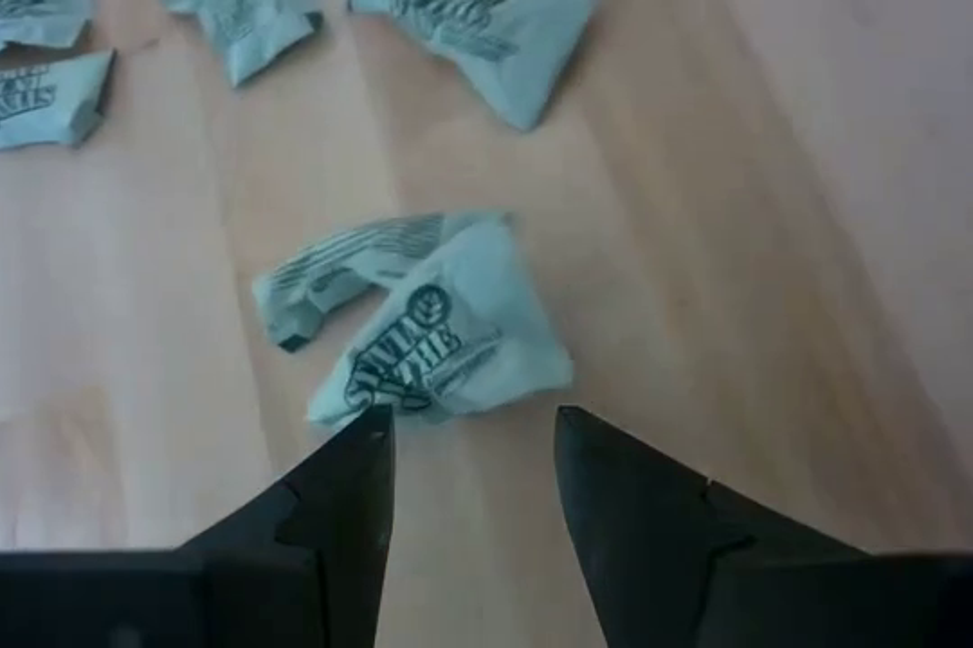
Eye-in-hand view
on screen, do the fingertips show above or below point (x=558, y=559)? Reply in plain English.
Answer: The fingertips appear above point (x=558, y=559) in the image.
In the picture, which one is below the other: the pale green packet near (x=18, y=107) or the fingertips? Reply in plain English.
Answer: In the picture, the fingertips are below the pale green packet near (x=18, y=107).
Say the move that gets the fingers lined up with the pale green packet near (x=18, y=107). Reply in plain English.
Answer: Move 12.4 cm left and 5.9 cm up to align with the pale green packet near (x=18, y=107).
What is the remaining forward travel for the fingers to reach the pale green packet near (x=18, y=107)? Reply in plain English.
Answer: 7.7 cm forward.
